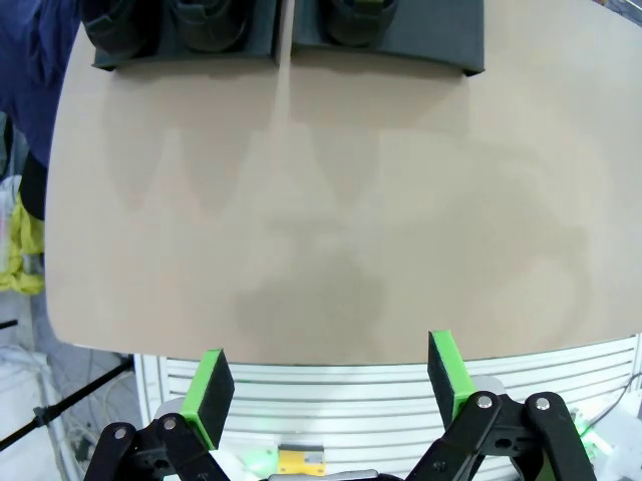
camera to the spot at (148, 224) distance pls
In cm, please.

39.1 centimeters.

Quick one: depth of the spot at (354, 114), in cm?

40.0 centimeters.

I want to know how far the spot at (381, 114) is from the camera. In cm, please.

40.1 centimeters.

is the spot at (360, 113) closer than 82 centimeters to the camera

Yes.

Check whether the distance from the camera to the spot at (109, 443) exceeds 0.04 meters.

Yes.

